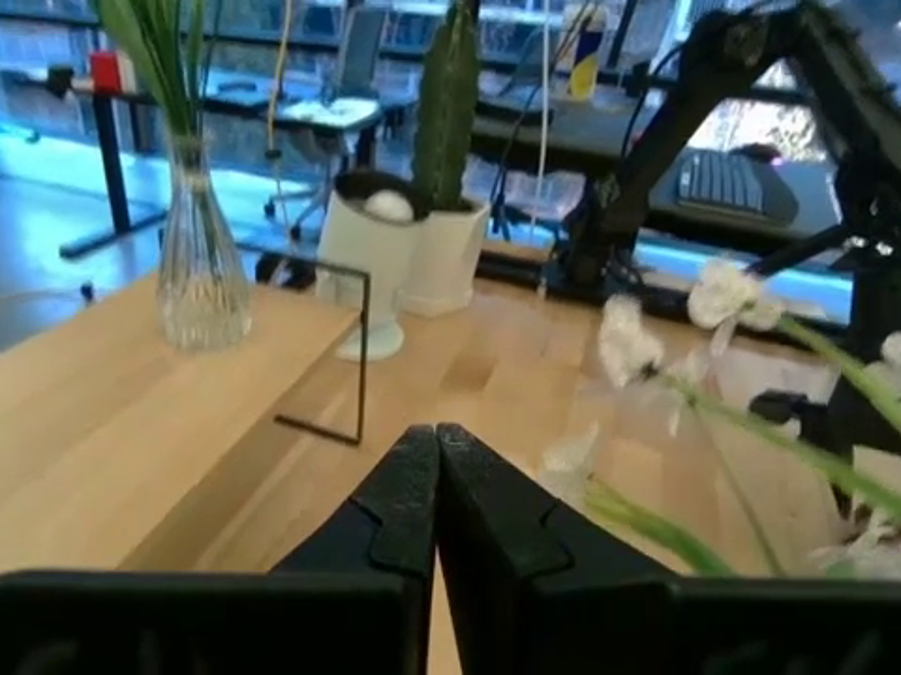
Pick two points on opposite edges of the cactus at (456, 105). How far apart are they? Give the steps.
True size: about 6.9 cm
Edge pixels: (420, 102), (476, 107)
Size in pixels = sqrt((476 - 420)^2 + (107 - 102)^2) = 56 px
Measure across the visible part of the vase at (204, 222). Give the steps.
True size: about 14.4 cm
Edge pixels: (204, 141), (204, 349)
Size in pixels = 349 - 141 = 208 px
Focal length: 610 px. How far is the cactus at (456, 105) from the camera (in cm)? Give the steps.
Distance = focal length * true size / size in pixels = 610 * 6.9 / 56 = 75.2 cm
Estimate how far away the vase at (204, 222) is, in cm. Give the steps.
Distance = focal length * true size / size in pixels = 610 * 14.4 / 208 = 42.2 cm
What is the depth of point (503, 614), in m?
0.074
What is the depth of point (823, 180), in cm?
132.2
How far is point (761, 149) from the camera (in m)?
1.471
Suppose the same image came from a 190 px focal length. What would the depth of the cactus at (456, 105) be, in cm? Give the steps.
Distance = focal length * true size / size in pixels = 190 * 6.9 / 56 = 23.4 cm
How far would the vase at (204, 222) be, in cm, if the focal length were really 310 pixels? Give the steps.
Distance = focal length * true size / size in pixels = 310 * 14.4 / 208 = 21.5 cm
